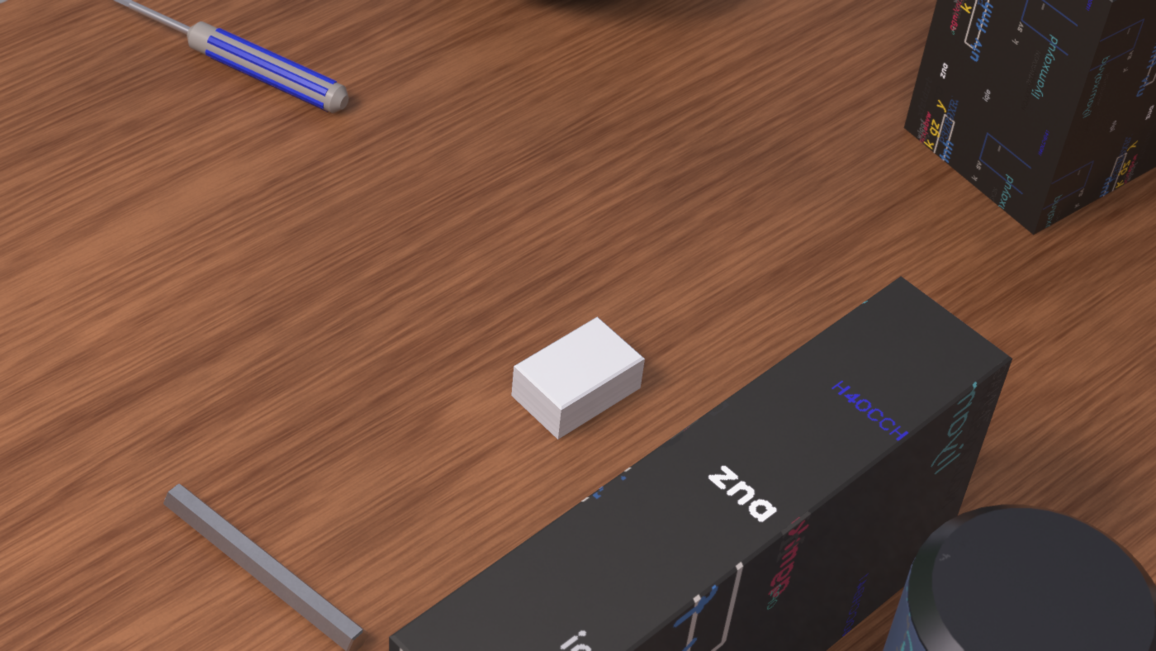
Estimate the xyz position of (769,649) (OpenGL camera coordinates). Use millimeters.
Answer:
(49, -83, -519)

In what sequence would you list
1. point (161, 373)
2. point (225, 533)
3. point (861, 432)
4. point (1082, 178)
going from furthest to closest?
1. point (1082, 178)
2. point (161, 373)
3. point (225, 533)
4. point (861, 432)

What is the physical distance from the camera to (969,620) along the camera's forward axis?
1.321ft

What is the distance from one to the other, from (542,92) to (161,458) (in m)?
0.201

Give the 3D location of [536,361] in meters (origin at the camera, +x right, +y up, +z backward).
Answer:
(-0.012, -0.011, -0.600)

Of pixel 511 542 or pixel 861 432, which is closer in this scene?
pixel 861 432

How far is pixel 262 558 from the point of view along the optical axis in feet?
1.818

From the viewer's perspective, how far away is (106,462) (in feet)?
1.907

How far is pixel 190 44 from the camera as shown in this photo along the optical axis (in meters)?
0.700

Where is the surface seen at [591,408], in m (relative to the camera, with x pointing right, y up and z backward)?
(0.004, -0.025, -0.601)

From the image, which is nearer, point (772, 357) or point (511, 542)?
point (511, 542)

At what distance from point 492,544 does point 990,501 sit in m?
0.147

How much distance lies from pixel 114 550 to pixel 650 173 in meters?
0.224

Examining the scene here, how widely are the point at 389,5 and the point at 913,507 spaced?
0.298 meters

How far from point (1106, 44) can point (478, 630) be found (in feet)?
0.954

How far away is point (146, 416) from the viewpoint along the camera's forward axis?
1.948 feet

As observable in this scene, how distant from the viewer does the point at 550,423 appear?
0.598m

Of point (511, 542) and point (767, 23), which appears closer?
point (511, 542)

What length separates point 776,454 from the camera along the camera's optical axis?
0.491 m

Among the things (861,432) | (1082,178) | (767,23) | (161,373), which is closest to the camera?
(861,432)

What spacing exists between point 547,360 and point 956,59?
0.179 metres

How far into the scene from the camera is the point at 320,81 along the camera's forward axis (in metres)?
0.684

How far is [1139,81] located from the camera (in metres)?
0.650
